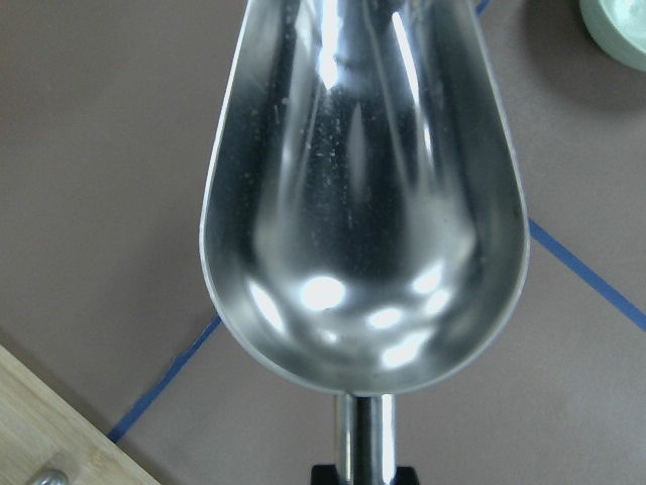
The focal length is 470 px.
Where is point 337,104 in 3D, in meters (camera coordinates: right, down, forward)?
(0.005, -0.052, 0.178)

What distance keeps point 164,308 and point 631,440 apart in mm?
376

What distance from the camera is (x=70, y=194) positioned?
36.5cm

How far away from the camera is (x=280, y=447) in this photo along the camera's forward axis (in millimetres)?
360

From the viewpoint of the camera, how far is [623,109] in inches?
14.27

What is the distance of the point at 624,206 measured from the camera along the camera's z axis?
0.361m

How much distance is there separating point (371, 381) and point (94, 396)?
30.4 cm

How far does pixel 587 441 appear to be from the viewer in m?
0.359

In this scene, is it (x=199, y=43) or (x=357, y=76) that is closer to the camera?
(x=357, y=76)

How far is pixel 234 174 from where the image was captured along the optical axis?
163mm

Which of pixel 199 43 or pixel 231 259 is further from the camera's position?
pixel 199 43

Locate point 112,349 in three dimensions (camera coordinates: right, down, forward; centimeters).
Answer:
(-16.4, 8.4, 36.2)

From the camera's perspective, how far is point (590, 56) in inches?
14.31

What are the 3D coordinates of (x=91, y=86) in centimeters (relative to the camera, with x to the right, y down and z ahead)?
(-18.3, -12.2, 36.7)

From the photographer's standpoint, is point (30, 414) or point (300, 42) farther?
point (30, 414)

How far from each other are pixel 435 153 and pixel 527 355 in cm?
25.1

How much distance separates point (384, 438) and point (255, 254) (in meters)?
0.072

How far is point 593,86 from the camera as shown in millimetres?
363

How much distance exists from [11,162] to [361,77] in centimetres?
32.0

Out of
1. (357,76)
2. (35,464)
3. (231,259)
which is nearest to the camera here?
(231,259)

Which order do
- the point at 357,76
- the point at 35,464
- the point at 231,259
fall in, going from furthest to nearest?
the point at 35,464, the point at 357,76, the point at 231,259

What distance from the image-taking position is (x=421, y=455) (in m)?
0.360

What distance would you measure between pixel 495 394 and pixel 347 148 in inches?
10.66
